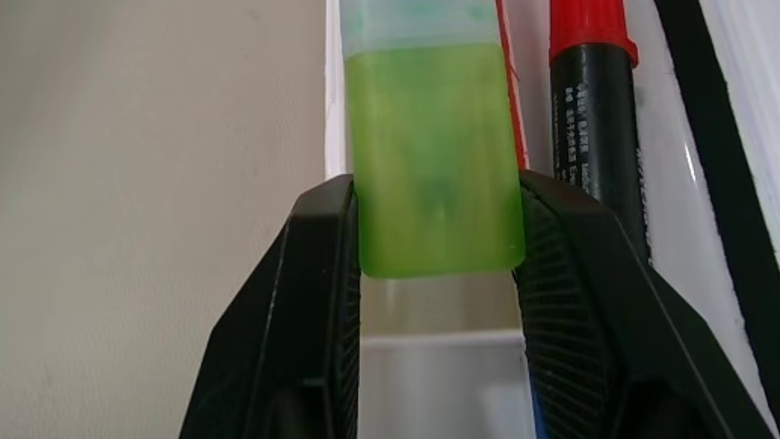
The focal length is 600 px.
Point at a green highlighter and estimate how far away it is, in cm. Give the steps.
Position in the image: (433, 146)
Opposite edges: (341, 32), (496, 19)
Size in pixels = √((496 − 341)² + (32 − 19)²) = 156 px
Actual size ≈ 2.6 cm
Depth = focal length × actual size / size in pixels = 600 × 2.6 / 156 = 10.0 cm
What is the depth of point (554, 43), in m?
0.15
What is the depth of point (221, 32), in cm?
15.3
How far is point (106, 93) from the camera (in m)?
0.14
